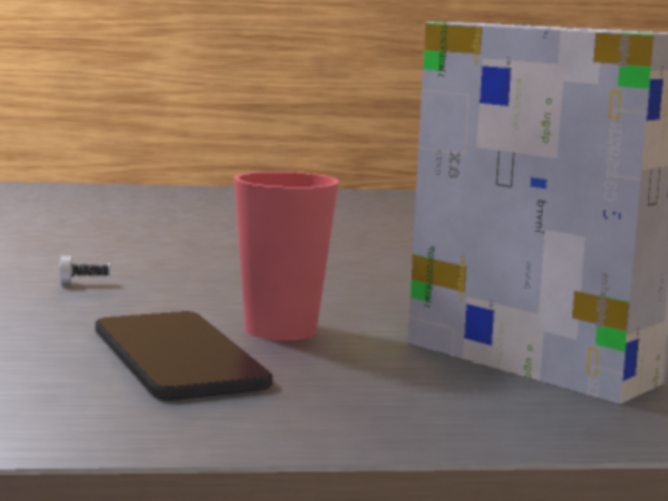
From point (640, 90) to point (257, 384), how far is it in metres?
0.27

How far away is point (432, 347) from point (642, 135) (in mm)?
207

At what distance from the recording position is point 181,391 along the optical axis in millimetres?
649

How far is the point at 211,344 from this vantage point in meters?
0.73

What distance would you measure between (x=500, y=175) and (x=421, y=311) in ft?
0.37

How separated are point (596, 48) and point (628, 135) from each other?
0.05 metres

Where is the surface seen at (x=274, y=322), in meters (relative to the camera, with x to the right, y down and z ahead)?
(-0.040, 0.048, 0.768)

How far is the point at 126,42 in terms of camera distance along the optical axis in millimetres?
1338

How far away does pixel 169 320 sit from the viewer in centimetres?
77.6

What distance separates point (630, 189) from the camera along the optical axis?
653mm

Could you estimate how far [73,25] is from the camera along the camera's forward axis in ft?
4.35

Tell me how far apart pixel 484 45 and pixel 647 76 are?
110mm

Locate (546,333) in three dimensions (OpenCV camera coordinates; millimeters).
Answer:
(130, 50, 703)

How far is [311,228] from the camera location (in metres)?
0.75

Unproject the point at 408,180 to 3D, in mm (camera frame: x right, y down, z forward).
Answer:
(93, -87, 1420)

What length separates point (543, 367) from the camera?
2.322 feet

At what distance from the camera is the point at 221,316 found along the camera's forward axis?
82.4 cm
